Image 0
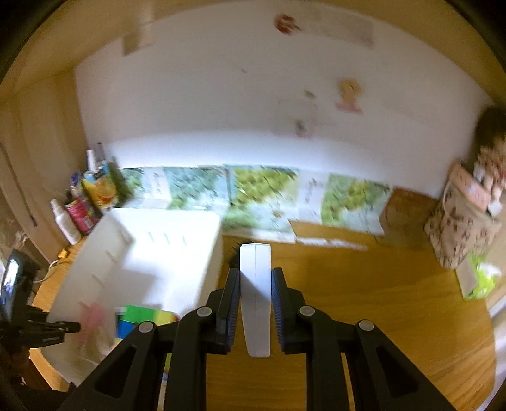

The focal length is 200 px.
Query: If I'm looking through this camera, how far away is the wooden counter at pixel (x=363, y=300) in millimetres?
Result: 277 millimetres.
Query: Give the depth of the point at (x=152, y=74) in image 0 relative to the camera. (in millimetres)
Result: 262 millimetres.
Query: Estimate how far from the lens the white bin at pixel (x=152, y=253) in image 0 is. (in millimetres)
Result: 346 millimetres.
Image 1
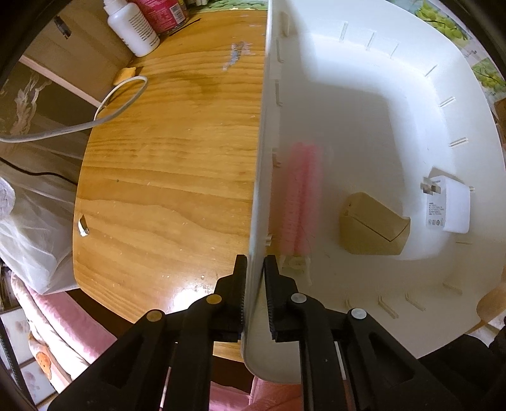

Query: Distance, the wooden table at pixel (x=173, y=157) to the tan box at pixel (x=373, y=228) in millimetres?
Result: 182 millimetres.
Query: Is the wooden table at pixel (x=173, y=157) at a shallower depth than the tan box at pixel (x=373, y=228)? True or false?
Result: False.
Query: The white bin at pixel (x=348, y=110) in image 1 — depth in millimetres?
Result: 153 millimetres.
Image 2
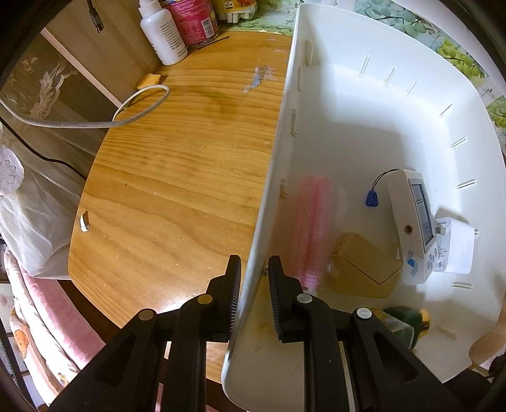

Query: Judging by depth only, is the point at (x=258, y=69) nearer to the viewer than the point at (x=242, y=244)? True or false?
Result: False.
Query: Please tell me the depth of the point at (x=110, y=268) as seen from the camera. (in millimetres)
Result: 171 millimetres.
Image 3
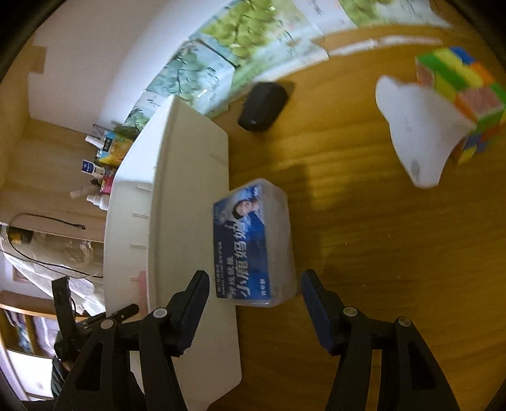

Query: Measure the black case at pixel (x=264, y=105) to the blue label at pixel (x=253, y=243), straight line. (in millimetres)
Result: 136 millimetres.
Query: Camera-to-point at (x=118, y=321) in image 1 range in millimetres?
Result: 171 millimetres.
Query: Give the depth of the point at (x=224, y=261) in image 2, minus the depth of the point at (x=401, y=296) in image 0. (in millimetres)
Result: -112 millimetres.
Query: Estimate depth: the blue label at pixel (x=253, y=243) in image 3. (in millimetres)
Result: 131 millimetres.
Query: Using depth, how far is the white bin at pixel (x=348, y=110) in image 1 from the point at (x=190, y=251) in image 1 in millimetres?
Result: 199 millimetres.
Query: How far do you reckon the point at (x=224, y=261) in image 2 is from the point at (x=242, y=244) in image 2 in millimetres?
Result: 21 millimetres.
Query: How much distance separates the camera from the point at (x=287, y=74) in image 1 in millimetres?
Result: 156 millimetres.
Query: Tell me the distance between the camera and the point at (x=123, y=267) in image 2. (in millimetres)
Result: 169 millimetres.
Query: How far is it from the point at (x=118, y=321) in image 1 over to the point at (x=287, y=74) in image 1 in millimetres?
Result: 341 millimetres.
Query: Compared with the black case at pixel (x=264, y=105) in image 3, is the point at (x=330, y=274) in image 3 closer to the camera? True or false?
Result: True.
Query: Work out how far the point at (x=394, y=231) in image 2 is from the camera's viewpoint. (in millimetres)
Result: 144 millimetres.
